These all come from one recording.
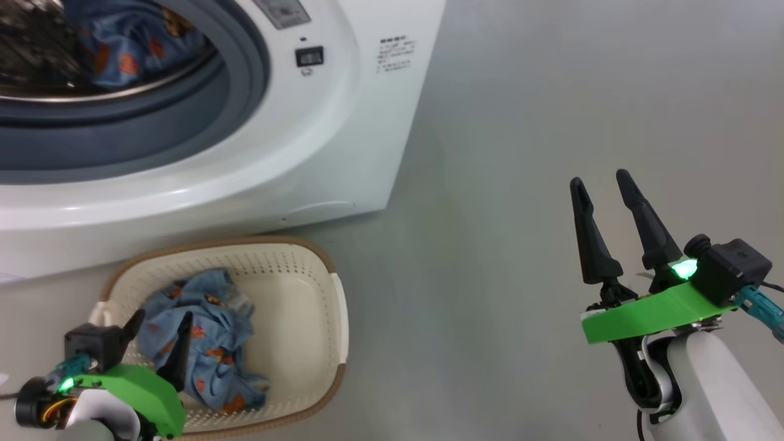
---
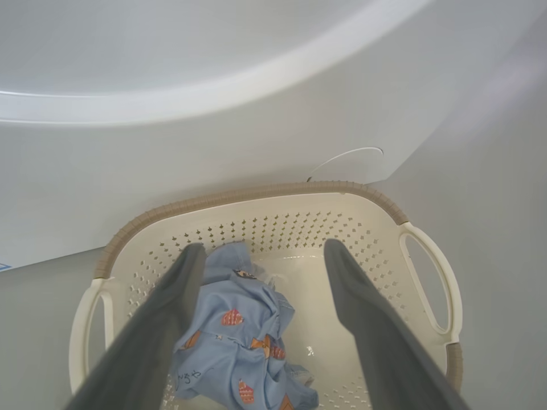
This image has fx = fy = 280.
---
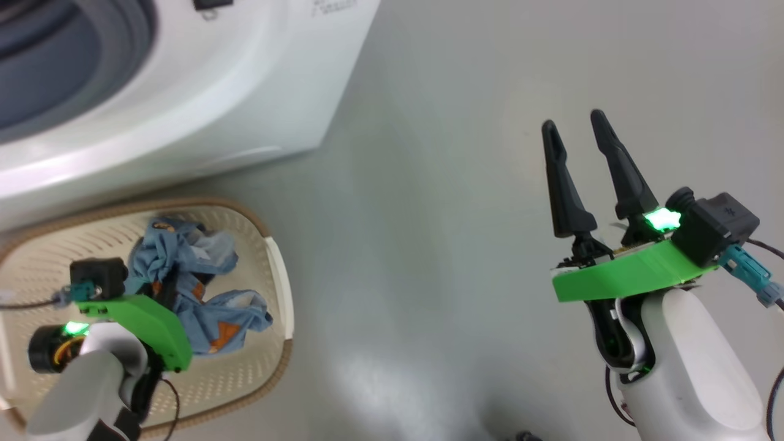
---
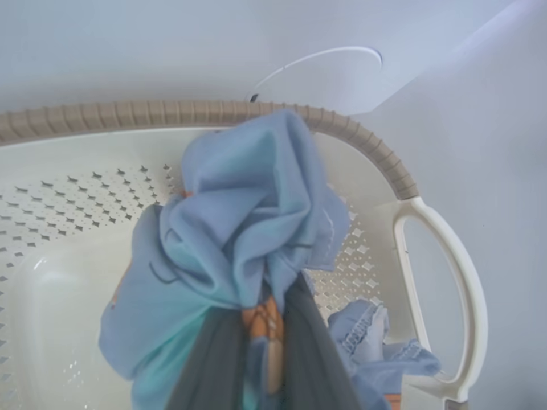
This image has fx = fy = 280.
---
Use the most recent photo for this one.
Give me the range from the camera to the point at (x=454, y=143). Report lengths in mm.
386 millimeters

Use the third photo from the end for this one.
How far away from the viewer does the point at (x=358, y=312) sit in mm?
72 millimeters

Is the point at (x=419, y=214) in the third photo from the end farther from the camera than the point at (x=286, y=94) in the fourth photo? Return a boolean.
true

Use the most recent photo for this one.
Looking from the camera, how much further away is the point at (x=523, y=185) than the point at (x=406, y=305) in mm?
217 millimeters

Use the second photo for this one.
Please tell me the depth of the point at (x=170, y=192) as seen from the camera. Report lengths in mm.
283 millimeters

